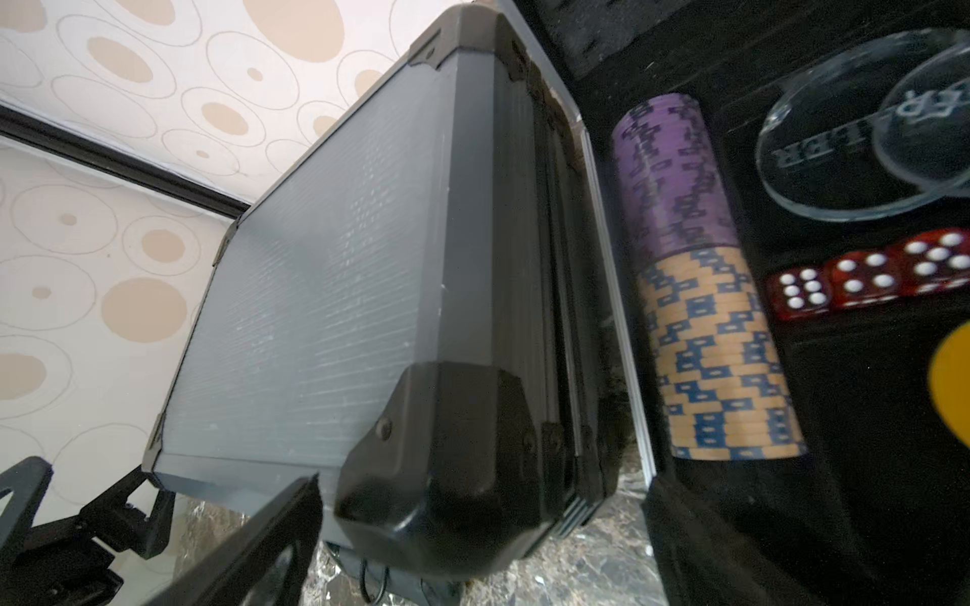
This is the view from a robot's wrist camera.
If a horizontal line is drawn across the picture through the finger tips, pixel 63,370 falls above it.
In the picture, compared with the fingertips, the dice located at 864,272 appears higher.
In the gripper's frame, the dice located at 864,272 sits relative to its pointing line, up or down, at 4.5 cm up.
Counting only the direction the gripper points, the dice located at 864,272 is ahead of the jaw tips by 4.4 cm.
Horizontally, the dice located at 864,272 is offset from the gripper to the right.
